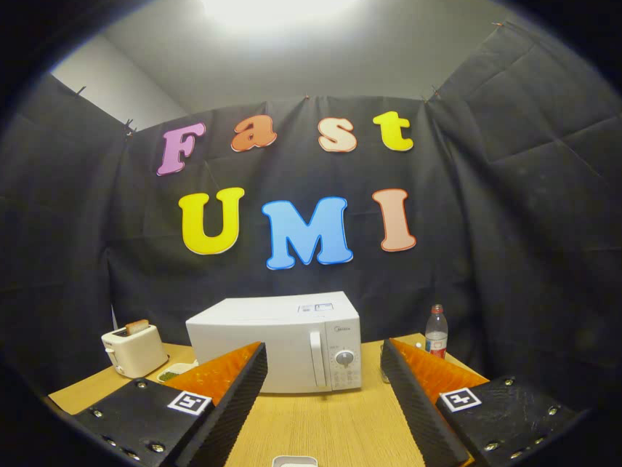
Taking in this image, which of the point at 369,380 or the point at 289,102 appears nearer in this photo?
the point at 369,380

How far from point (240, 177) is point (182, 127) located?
0.553 meters

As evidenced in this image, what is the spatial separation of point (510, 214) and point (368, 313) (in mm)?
695

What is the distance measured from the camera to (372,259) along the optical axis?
937 millimetres

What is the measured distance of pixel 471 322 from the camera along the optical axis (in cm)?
74.8

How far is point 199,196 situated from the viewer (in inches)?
38.51

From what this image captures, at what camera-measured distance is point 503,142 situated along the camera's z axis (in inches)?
21.72

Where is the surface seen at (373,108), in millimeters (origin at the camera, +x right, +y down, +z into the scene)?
(312, -760, 1053)

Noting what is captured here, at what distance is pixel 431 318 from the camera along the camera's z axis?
0.503m

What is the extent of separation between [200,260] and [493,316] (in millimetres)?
1174

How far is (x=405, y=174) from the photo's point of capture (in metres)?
0.979

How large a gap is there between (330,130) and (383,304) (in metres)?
0.928

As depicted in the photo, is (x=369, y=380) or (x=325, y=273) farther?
(x=325, y=273)

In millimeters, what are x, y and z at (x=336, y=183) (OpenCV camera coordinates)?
(107, -245, 991)

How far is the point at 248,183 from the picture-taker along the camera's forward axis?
999 mm

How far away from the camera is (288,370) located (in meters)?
0.436

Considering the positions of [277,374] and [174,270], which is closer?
[277,374]
